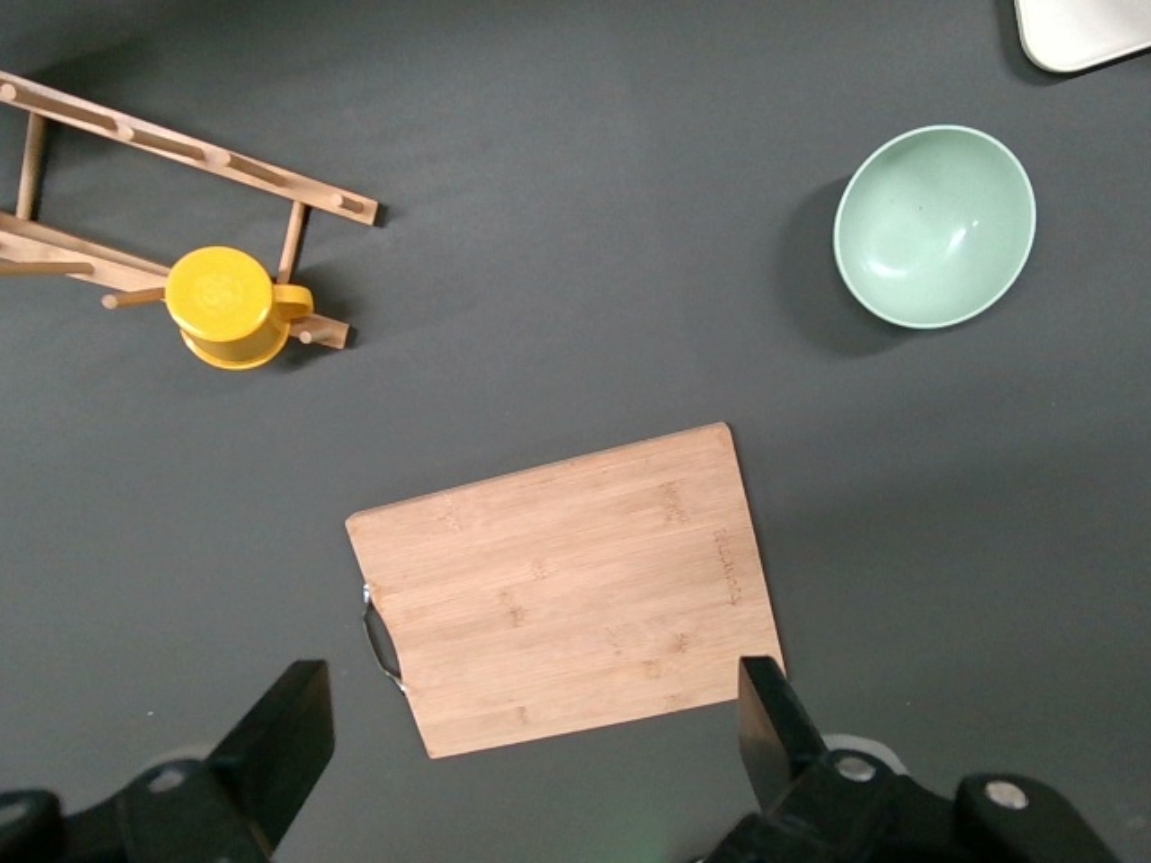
Which object has the smaller footprint in reality, the pale-green bowl @ column 937, row 211 or the wooden cutting board @ column 578, row 594?
A: the pale-green bowl
B: the wooden cutting board
A
Camera directions only: what left/right, up/down and forward/back move takes the wooden cutting board @ column 578, row 594 to the pale-green bowl @ column 937, row 211?
A: 26.6 cm right, 30.0 cm up, 8.0 cm back
B: 26.6 cm left, 30.0 cm down, 8.0 cm back
C: 26.6 cm right, 30.0 cm down, 8.0 cm back
D: 26.6 cm left, 30.0 cm up, 8.0 cm back
A
